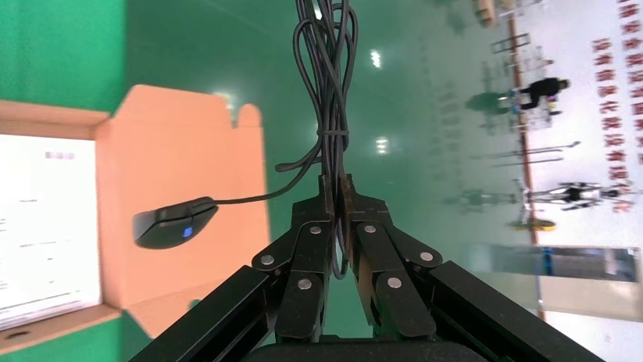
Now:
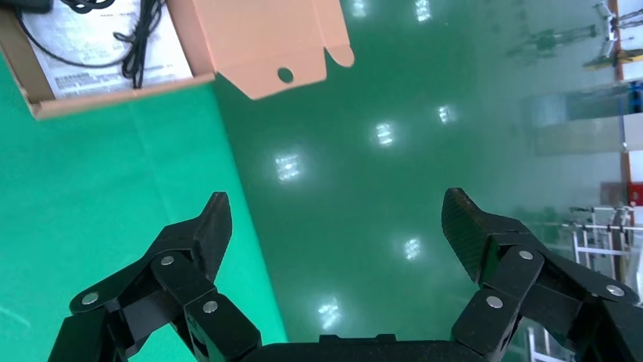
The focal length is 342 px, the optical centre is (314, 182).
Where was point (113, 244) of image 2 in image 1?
out of view
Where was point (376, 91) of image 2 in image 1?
hidden
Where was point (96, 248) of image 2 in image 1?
out of view
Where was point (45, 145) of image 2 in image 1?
out of view
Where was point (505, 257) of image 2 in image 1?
on the gripper
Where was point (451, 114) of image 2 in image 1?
hidden
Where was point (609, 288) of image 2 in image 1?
on the gripper
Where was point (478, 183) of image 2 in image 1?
hidden
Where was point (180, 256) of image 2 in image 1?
on the gripper
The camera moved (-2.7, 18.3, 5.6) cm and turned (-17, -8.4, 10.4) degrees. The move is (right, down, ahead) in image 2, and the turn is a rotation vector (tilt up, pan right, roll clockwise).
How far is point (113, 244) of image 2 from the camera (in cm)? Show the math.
In image 1: out of view, so can't triangulate
Estimated depth ≈ 37.1 cm
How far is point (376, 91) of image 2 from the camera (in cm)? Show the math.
In image 1: hidden, so can't triangulate
Estimated depth ≈ 68.8 cm
